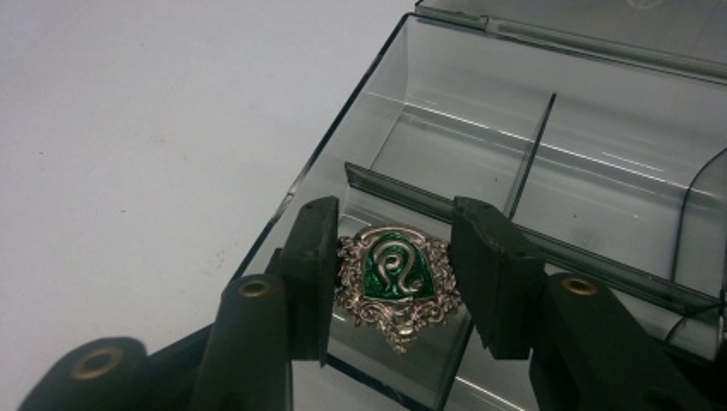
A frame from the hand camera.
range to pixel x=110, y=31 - 9.2 in
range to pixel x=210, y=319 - 5.5 in
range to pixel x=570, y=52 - 5.0 in
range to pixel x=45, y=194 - 7.0 in
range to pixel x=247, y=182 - 6.6 in
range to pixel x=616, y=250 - 5.3 in
